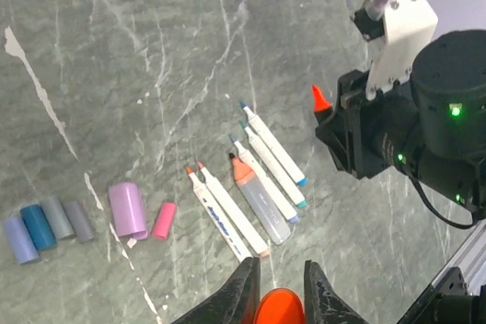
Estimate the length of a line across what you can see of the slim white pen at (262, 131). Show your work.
True size ~ 11.1 cm
Endpoints: (240, 102), (304, 184)
Apparent size = sqrt((304 - 240)**2 + (184 - 102)**2) = 104 px
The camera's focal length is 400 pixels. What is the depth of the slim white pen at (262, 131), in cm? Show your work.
Depth = focal length * true size / apparent size = 400 * 11.1 / 104 = 42.7 cm
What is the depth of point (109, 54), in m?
0.328
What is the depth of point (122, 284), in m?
0.310
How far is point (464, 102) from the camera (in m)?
0.224
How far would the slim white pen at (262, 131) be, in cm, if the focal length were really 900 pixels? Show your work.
Depth = focal length * true size / apparent size = 900 * 11.1 / 104 = 96.1 cm
